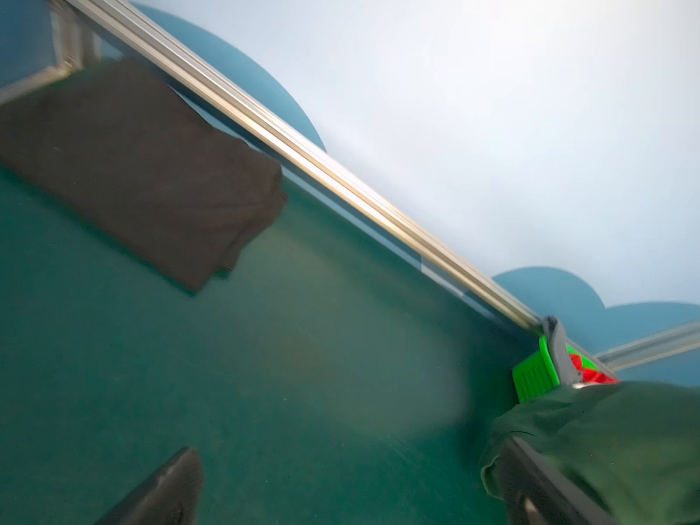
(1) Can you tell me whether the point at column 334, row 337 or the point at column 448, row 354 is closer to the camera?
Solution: the point at column 334, row 337
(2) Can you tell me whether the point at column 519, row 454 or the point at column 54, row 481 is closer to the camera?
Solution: the point at column 519, row 454
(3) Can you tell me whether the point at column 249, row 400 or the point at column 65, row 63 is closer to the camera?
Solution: the point at column 249, row 400
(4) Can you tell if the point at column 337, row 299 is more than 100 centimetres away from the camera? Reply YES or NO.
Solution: NO
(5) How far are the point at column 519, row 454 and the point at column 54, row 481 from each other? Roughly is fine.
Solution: 30 centimetres
